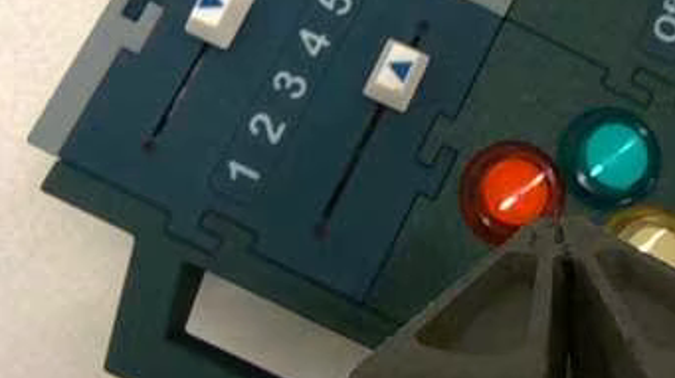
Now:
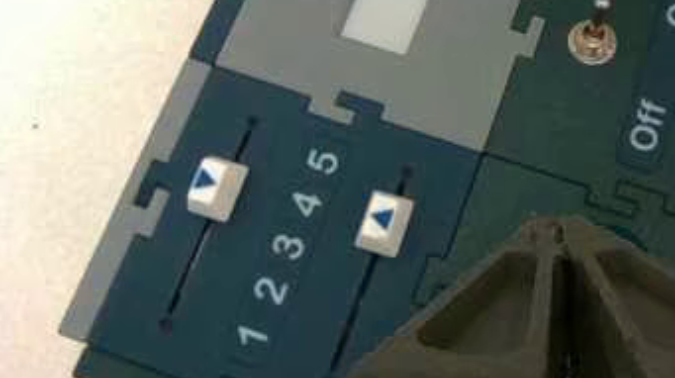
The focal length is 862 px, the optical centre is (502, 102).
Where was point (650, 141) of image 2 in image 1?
[673, 33]
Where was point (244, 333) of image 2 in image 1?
[234, 168]
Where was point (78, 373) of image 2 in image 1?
[47, 186]
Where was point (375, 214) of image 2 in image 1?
[392, 64]
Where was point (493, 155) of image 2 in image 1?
[515, 22]
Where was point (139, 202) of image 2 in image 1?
[128, 15]
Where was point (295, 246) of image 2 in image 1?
[298, 85]
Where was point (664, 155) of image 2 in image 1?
out of view
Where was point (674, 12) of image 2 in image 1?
out of view
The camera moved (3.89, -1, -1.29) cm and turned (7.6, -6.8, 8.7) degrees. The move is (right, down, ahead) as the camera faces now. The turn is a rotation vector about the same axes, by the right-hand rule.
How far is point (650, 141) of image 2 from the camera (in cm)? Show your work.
In image 1: (673, 33)
Lens distortion: small
Corrected for the turn = (673, 33) rotated by (-7.6, 6.8, -8.7) degrees = (777, 113)
Disparity in x = 777 - 650 = 127 px
Pixels from centre = 777 - 502 = 275 px
Depth = (focal length * move right - pixels from centre * move ahead) / disparity = (862 * 3.89 - 275 * (-1.29)) / 127 = (3353.18 - (-354.75)) / 127 = 3707.93 / 127 = 29.2 cm
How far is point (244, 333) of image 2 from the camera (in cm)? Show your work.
In image 1: (234, 168)
Lens distortion: small
Corrected for the turn = (234, 168) rotated by (-7.6, 6.8, -8.7) degrees = (359, 313)
Disparity in x = 359 - 244 = 115 px
Pixels from centre = 359 - 502 = -143 px
Depth = (focal length * move right - pixels from centre * move ahead) / disparity = (862 * 3.89 - (-143) * (-1.29)) / 115 = (3353.18 - 184.47) / 115 = 3168.71 / 115 = 27.6 cm
